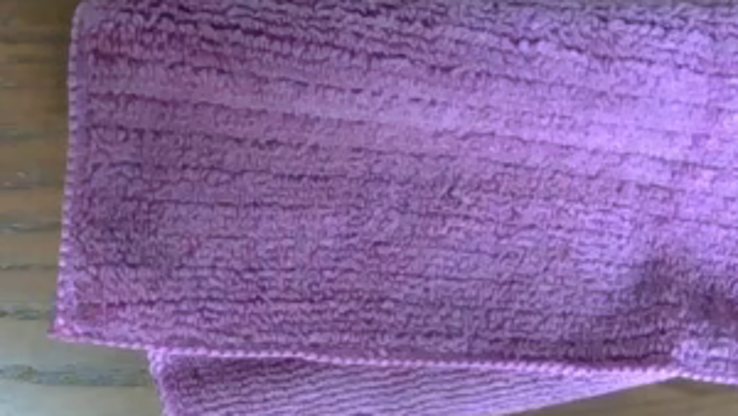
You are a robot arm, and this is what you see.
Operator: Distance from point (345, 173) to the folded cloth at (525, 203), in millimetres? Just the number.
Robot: 45
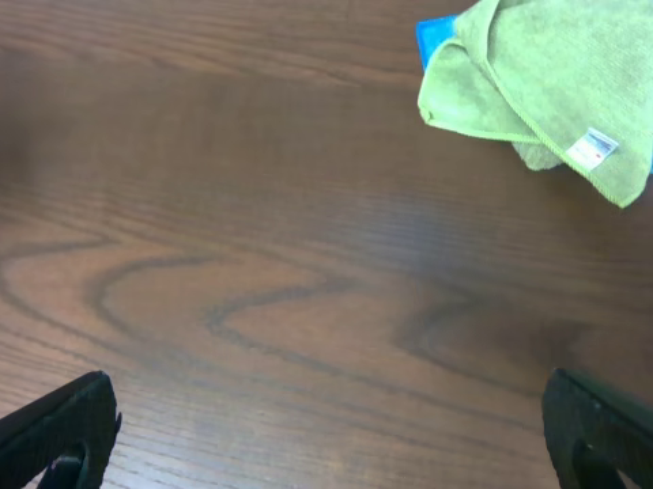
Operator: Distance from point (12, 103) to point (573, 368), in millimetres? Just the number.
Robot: 524
